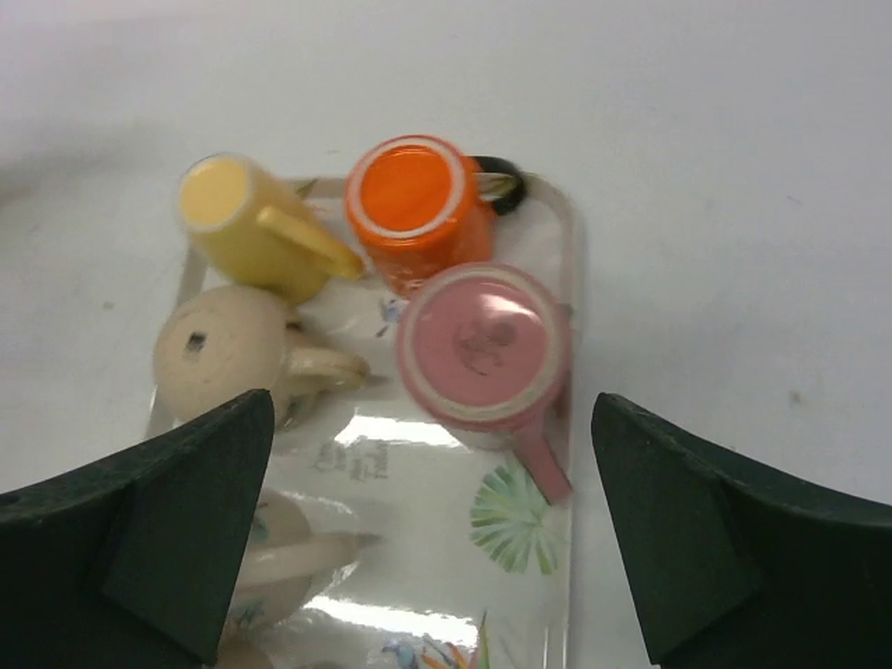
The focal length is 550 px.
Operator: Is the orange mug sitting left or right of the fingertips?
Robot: left
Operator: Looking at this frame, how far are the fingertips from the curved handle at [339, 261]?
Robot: about 24.5cm
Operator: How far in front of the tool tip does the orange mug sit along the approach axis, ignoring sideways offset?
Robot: about 18.2cm
